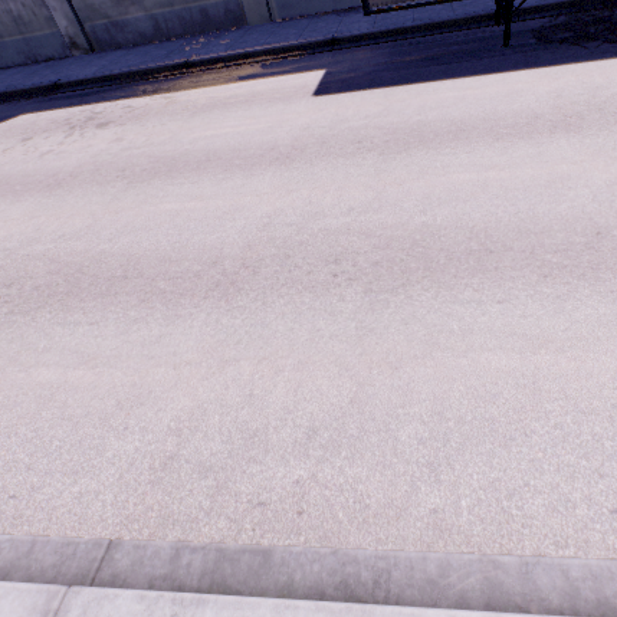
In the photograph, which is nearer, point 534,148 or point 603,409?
point 603,409

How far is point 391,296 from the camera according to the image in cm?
525

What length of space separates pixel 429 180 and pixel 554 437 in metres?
4.65

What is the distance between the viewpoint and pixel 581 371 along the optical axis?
3.94m

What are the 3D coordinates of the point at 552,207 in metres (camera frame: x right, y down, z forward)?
(3.27, -1.34, 5.85)

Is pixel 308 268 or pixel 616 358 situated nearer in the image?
pixel 616 358

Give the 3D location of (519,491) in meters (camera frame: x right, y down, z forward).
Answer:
(1.60, 1.37, 3.33)

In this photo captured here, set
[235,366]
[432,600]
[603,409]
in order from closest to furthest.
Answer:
[432,600] < [603,409] < [235,366]

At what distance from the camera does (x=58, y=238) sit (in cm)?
822

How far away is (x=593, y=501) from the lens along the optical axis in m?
3.15

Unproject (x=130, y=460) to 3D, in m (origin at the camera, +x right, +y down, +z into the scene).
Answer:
(-1.61, 1.40, 4.39)

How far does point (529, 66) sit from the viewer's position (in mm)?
9914

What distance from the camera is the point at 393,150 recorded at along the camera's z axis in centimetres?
814

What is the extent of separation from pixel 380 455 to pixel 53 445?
3216mm

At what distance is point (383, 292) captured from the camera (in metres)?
5.34

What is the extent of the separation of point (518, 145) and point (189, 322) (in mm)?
5887

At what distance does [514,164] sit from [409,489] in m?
5.51

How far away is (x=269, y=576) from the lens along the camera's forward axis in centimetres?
327

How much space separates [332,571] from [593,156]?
266 inches

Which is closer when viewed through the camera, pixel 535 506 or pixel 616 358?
pixel 535 506

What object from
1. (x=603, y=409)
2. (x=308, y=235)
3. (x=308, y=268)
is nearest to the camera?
(x=603, y=409)

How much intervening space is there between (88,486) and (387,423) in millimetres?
2717

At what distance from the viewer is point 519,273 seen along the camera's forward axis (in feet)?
16.6
